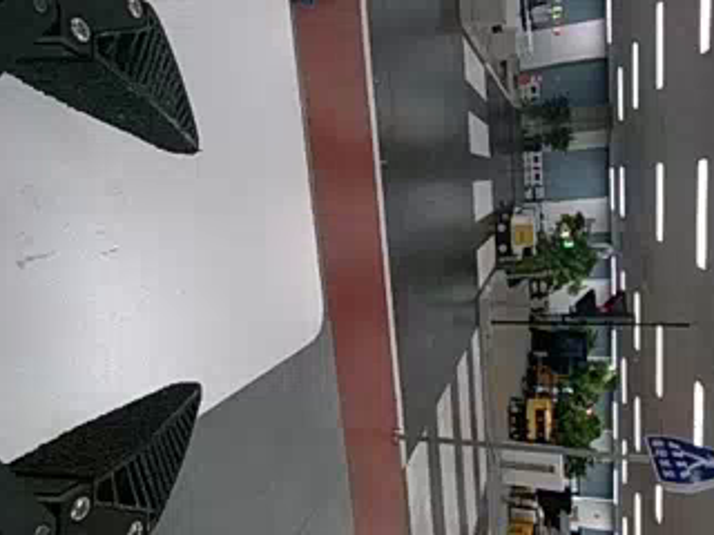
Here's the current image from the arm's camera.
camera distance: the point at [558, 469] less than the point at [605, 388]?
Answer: yes
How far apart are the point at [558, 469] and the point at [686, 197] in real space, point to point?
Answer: around 421 centimeters
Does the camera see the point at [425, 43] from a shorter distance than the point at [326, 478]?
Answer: no
